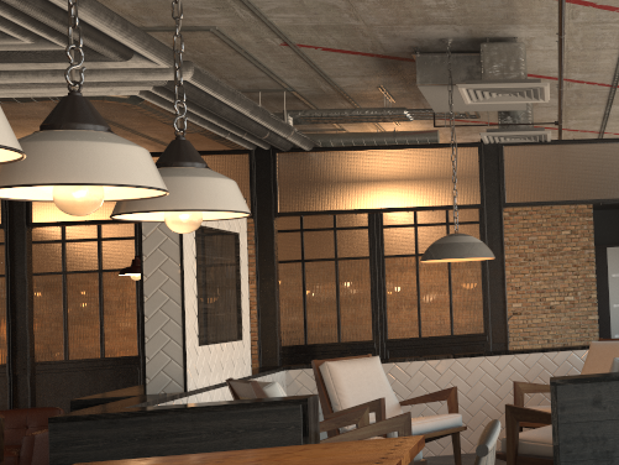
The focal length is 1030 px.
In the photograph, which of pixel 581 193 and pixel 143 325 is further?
pixel 581 193

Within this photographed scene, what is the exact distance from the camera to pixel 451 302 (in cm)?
1073

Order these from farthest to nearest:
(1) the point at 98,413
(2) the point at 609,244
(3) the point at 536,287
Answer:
1. (2) the point at 609,244
2. (3) the point at 536,287
3. (1) the point at 98,413

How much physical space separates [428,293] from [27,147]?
27.5 ft

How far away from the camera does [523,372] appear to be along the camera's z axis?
8.78 m

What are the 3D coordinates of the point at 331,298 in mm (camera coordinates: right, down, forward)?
(216, 654, 10994)

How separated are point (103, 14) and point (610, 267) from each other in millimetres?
12091

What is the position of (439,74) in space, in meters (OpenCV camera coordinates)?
(0.88, -1.15, 7.82)

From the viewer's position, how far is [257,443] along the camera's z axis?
5.67 metres

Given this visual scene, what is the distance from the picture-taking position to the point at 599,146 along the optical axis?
949 cm

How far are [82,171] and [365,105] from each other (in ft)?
24.7

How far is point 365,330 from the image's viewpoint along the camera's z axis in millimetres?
10905

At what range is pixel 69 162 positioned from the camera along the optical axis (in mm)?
2591

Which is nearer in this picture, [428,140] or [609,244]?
[428,140]

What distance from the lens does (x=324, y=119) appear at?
943 centimetres

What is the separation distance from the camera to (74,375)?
11455 millimetres

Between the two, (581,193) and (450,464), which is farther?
(581,193)

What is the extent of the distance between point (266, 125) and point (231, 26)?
4.78ft

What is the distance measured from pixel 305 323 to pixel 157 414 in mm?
5273

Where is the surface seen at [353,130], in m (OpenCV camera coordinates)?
(0.43, -1.05, 11.38)

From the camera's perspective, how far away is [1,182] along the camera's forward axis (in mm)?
2614

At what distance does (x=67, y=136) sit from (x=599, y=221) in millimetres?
14777

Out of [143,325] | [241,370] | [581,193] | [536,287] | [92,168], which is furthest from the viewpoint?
[536,287]
